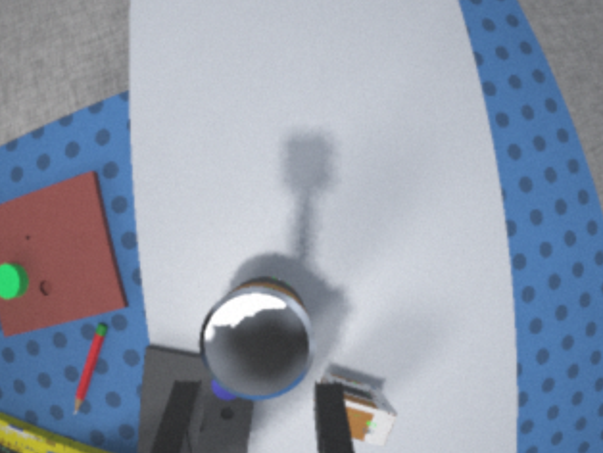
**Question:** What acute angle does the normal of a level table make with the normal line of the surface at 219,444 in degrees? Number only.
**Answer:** 0

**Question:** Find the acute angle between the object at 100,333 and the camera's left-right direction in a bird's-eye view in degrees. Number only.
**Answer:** 68

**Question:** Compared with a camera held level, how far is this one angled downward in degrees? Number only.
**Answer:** 86

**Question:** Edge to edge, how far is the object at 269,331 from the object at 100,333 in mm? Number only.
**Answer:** 105

